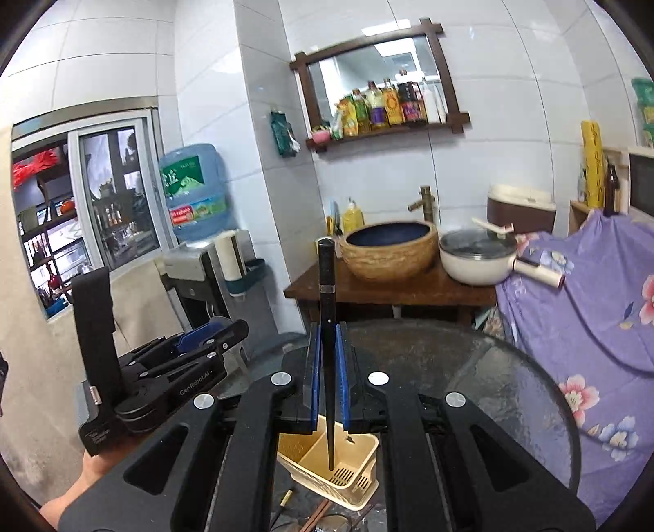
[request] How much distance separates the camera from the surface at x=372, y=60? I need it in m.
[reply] Approx. 0.886 m.
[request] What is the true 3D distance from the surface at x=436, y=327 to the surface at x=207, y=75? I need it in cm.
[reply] Approx. 135.9 cm.
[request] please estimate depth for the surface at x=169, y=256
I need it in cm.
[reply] Approx. 95.4 cm.
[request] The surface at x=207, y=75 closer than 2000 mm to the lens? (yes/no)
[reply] Yes.
